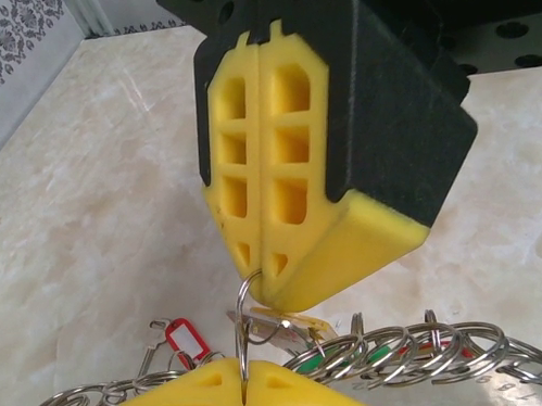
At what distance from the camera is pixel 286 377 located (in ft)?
0.264

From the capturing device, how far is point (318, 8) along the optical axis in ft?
0.275

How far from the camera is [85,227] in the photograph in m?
0.431

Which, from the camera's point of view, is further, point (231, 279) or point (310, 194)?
point (231, 279)

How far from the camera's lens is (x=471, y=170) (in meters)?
0.361

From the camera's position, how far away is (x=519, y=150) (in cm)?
36.3

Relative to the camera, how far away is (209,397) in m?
0.072

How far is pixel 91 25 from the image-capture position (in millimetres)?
760

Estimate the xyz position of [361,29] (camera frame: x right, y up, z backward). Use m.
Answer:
(0.016, 0.031, -0.079)

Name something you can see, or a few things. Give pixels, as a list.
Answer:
- yellow tag (294, 321)

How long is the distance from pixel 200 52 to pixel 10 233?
0.441 meters

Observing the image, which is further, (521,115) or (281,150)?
(521,115)

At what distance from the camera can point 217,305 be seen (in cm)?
33.8

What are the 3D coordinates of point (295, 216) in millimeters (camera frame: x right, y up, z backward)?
(6, -3, -99)

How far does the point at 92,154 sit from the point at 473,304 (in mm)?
430

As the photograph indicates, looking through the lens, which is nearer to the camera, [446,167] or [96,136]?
[446,167]

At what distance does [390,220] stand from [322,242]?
0.62 inches

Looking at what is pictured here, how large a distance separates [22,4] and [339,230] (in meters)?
0.750
